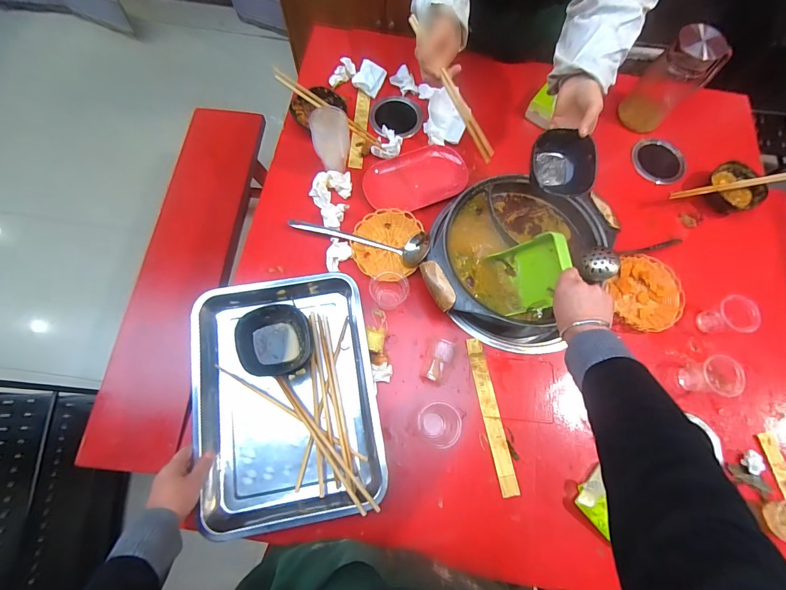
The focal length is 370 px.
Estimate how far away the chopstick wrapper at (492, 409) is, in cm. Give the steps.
Opposite edges: (471, 338), (512, 497)
Physical size ≈ 28.8 cm
Apparent size = sqrt((512 - 471)^2 + (497 - 338)^2) = 164 px
Distance from the camera = focal length * physical size / apparent size = 370 * 28.8 / 164 = 65.0 cm
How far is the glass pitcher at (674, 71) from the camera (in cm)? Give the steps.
Opposite edges: (717, 29), (630, 130)
Physical size ≈ 28.7 cm
Apparent size = sqrt((717 - 630)^2 + (130 - 29)^2) = 133 px
Distance from the camera = focal length * physical size / apparent size = 370 * 28.7 / 133 = 79.8 cm
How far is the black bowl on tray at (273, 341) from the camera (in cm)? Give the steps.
Opposite edges: (234, 341), (312, 341)
Physical size ≈ 12.9 cm
Apparent size = 312 - 234 = 78 px
Distance from the camera = focal length * physical size / apparent size = 370 * 12.9 / 78 = 61.2 cm
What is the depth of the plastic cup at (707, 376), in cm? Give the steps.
Opposite edges: (677, 372), (746, 383)
Physical size ≈ 12.4 cm
Apparent size = sqrt((746 - 677)^2 + (383 - 372)^2) = 70 px
Distance from the camera = focal length * physical size / apparent size = 370 * 12.4 / 70 = 65.5 cm
